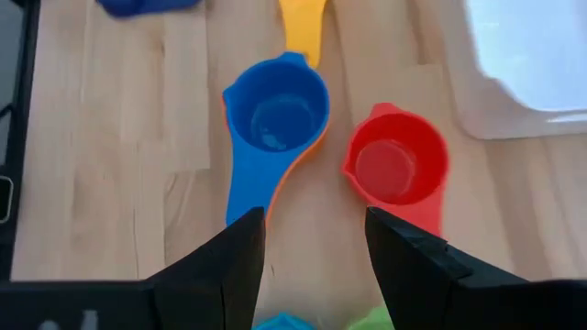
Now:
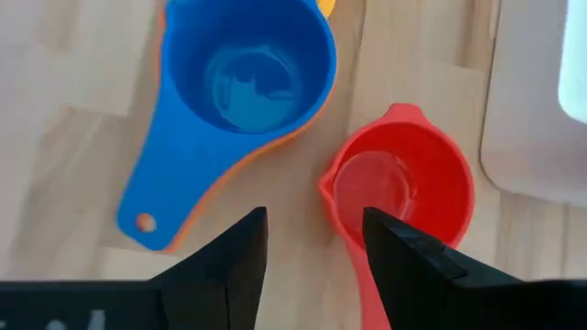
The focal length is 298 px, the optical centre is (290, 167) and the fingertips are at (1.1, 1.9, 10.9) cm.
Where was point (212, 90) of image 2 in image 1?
[260, 132]
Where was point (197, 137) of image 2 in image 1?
[261, 160]
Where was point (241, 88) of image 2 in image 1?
[277, 125]
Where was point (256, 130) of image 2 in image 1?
[293, 147]
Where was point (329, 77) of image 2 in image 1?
[327, 103]
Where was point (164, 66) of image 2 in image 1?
[232, 128]
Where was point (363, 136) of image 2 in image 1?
[360, 131]
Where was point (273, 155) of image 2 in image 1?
[309, 158]
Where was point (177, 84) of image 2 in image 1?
[243, 134]
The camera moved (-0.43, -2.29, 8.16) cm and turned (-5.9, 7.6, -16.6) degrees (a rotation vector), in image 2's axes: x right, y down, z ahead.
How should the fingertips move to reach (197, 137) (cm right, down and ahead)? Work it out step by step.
Same point in image 1: (261, 160)
Lens distortion: small
Without the rotation = (261, 160) rotated by (5.9, -7.6, 16.6) degrees = (228, 115)
Shift in x = 228 - 197 = 31 px
Pixels from centre = 228 - 290 = -62 px
Depth = (focal length * move right - pixels from centre * move ahead) / shift = (298 * (-0.43) - (-62) * 8.16) / 31 = (-128.14 - (-505.92)) / 31 = 377.78 / 31 = 12.2 cm
Right of the camera = (x - centre x) * depth / focal length = (197 - 290) * 12.2 / 298 = -3.8 cm
Down from the camera = (y - centre y) * depth / focal length = (137 - 167) * 12.2 / 298 = -1.2 cm
Offset = (right, down, depth) - fingertips = (-3.8, -1.2, 12.2) - (1.1, 1.9, 10.9) = (-4.9, -3.1, 1.3) cm
Between the fingers? no
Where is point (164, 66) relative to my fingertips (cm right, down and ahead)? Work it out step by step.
Same point in image 1: (232, 128)
Lens distortion: small
Without the rotation = (232, 128) rotated by (5.9, -7.6, 16.6) degrees = (208, 73)
Shift in x = 208 - 164 = 44 px
Pixels from centre = 208 - 290 = -82 px
Depth = (focal length * move right - pixels from centre * move ahead) / shift = (298 * (-0.43) - (-82) * 8.16) / 44 = (-128.14 - (-669.12)) / 44 = 540.98 / 44 = 12.3 cm
Right of the camera = (x - centre x) * depth / focal length = (164 - 290) * 12.3 / 298 = -5.2 cm
Down from the camera = (y - centre y) * depth / focal length = (66 - 167) * 12.3 / 298 = -4.2 cm
Offset = (right, down, depth) - fingertips = (-5.2, -4.2, 12.3) - (1.1, 1.9, 10.9) = (-6.3, -6.1, 1.4) cm
Between the fingers? no
